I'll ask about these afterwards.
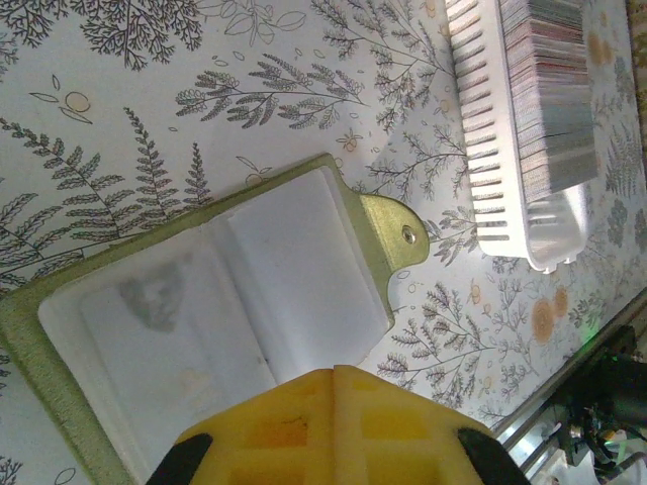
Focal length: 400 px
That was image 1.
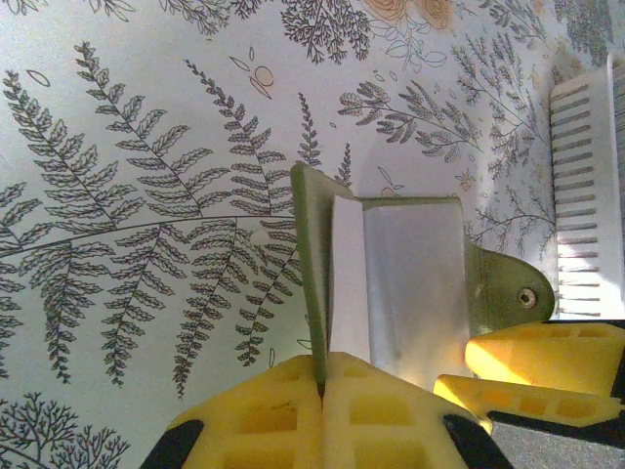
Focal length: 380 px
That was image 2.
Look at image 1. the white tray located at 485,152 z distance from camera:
26.8 centimetres
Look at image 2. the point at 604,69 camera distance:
25.0 centimetres
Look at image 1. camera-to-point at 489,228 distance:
27.9 centimetres
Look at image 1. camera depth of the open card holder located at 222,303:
15.2 centimetres
